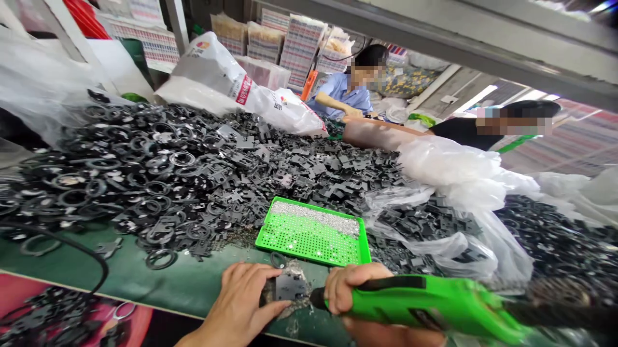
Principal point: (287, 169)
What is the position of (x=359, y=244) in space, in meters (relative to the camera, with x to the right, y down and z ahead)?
(0.173, 0.241, 0.370)

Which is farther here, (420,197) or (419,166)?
(419,166)

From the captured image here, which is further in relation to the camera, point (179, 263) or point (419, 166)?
point (419, 166)

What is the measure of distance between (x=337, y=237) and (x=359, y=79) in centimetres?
114.1

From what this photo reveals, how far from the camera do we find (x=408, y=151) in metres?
0.472

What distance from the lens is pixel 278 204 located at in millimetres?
399

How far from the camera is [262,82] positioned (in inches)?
70.77

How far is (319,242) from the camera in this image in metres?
0.352

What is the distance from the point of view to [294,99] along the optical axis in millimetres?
750

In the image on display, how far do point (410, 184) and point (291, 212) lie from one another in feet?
1.166

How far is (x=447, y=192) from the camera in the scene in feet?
1.445

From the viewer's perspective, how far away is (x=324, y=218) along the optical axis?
0.399 metres

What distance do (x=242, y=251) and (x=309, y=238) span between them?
14.8cm

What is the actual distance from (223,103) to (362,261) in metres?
0.687

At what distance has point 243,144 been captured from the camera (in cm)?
36.7

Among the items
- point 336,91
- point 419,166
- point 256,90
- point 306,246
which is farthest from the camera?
point 336,91

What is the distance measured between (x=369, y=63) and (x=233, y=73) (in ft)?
2.832

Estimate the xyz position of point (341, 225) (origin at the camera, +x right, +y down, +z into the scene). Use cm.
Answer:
(13.9, 19.2, 39.4)

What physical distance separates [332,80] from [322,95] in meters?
0.181

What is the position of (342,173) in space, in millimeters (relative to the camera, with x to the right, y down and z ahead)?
(156, 13, 437)

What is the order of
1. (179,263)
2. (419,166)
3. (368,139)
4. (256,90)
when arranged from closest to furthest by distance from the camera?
(179,263), (419,166), (256,90), (368,139)

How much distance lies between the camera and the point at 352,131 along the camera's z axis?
618mm

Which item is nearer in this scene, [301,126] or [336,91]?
[301,126]
